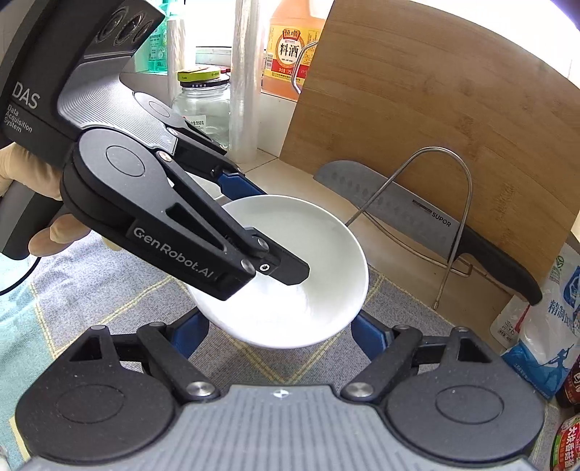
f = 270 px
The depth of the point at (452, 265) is 25.4 cm.
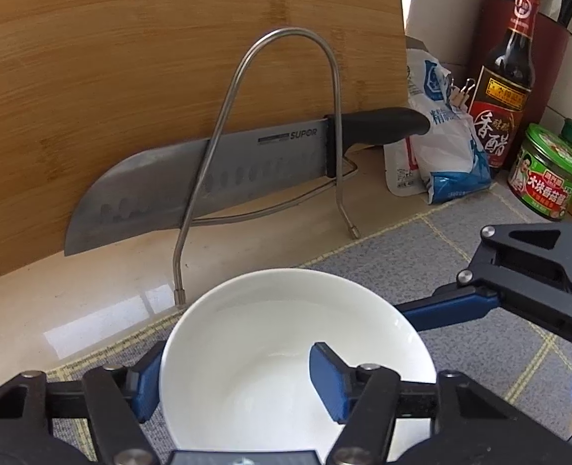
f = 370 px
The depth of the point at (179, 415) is 11.9 cm.
